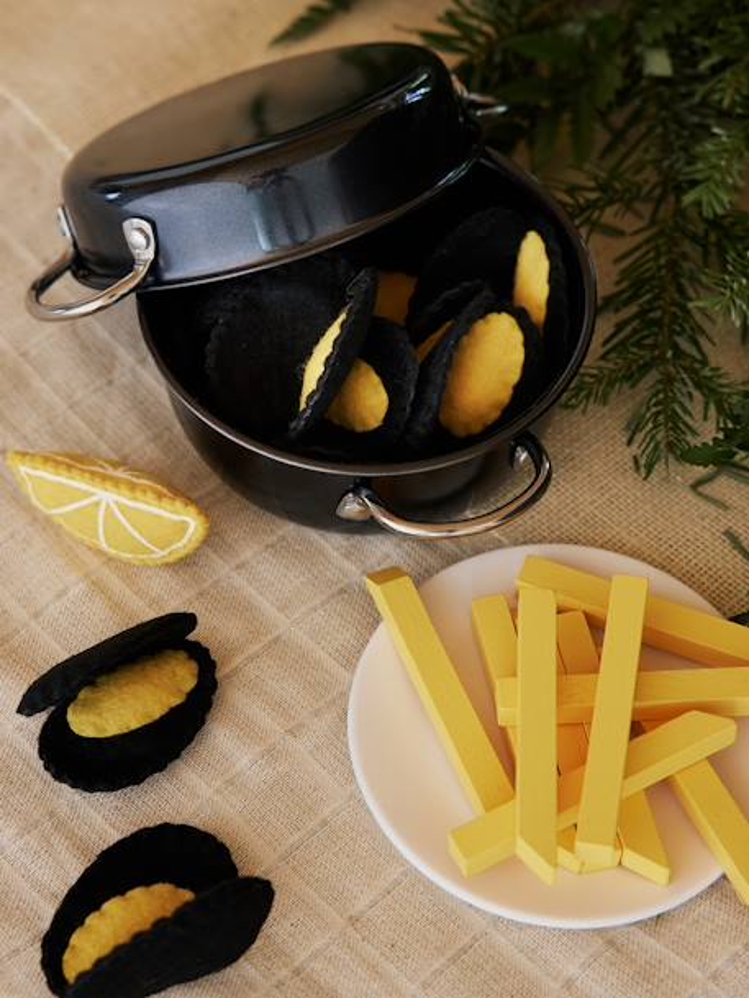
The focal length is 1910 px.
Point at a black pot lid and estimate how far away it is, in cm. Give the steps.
Position in the image: (269, 163)
Edge pixels: (69, 225), (463, 104)
Apparent size = √((463 - 69)² + (225 - 104)²) = 412 px
True size ≈ 11.1 cm
Distance from the camera = focal length · true size / apparent size = 1910 · 11.1 / 412 = 51.5 cm
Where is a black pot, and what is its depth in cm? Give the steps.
Position in the image: (295, 212)
Edge pixels: (167, 104), (531, 502)
Apparent size = √((531 - 167)² + (502 - 104)²) = 539 px
True size ≈ 14.7 cm
Distance from the camera = focal length · true size / apparent size = 1910 · 14.7 / 539 = 52.1 cm
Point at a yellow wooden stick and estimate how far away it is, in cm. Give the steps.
Position in the image: (538, 733)
Edge pixels: (535, 589), (544, 880)
Apparent size = √((544 - 535)² + (880 - 589)²) = 291 px
True size ≈ 7.5 cm
Distance from the camera = focal length · true size / apparent size = 1910 · 7.5 / 291 = 49.2 cm
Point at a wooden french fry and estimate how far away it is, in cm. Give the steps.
Position in the image: (638, 777)
Edge pixels: (454, 856), (733, 721)
Apparent size = √((733 - 454)² + (856 - 721)²) = 310 px
True size ≈ 7.9 cm
Distance from the camera = focal length · true size / apparent size = 1910 · 7.9 / 310 = 48.7 cm
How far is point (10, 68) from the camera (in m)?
0.690
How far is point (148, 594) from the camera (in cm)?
55.4
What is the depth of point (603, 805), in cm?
48.2
